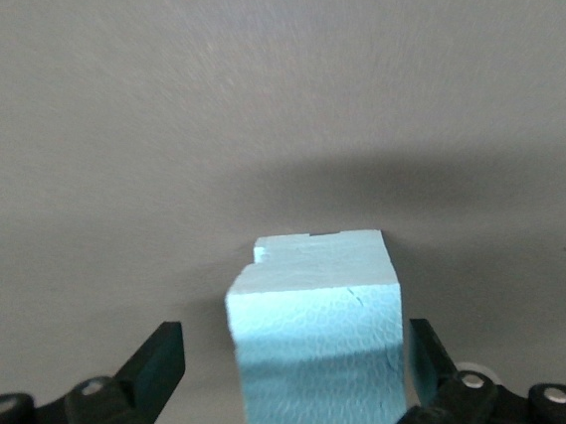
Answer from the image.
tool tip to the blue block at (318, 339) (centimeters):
4.5
